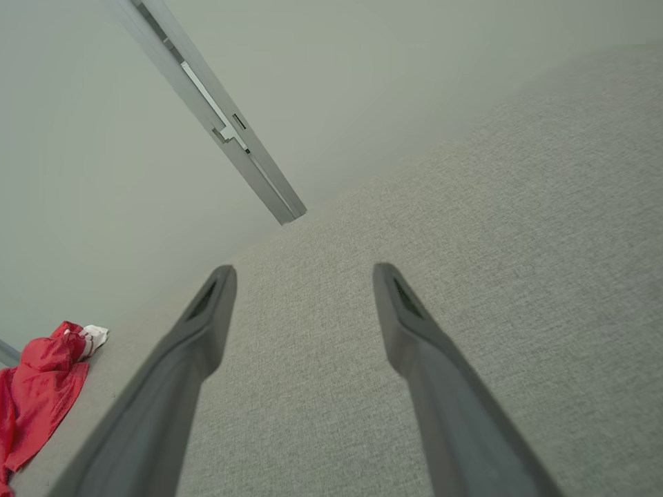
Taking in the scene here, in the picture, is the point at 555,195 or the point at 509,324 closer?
the point at 509,324

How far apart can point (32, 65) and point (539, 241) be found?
846mm

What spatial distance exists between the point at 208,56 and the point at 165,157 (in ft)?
0.731

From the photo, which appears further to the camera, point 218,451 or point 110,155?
point 110,155

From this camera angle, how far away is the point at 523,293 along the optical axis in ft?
0.723

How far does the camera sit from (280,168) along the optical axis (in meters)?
0.737

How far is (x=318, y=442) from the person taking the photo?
21.1cm

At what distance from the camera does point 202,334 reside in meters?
0.080

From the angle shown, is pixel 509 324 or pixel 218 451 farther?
pixel 218 451

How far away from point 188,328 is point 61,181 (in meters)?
0.854

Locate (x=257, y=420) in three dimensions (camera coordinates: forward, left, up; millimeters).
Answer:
(243, 53, -125)

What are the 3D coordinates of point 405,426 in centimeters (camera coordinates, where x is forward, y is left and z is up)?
(19.5, -4.1, -9.9)

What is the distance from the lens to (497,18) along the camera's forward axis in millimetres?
629

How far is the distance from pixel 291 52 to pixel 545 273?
583mm

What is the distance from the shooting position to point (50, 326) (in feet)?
3.007

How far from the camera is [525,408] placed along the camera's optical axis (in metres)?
0.176

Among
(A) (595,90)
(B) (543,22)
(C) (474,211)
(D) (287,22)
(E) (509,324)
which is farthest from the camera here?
(B) (543,22)

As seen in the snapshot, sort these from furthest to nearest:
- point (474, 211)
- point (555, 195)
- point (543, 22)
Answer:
point (543, 22)
point (474, 211)
point (555, 195)

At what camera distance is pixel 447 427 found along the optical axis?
0.065 metres

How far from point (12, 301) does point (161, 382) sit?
118.1 cm

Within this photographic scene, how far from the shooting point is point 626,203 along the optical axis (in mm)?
231

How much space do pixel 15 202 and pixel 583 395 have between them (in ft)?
3.360

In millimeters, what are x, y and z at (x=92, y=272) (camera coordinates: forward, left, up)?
(830, 629, -63)
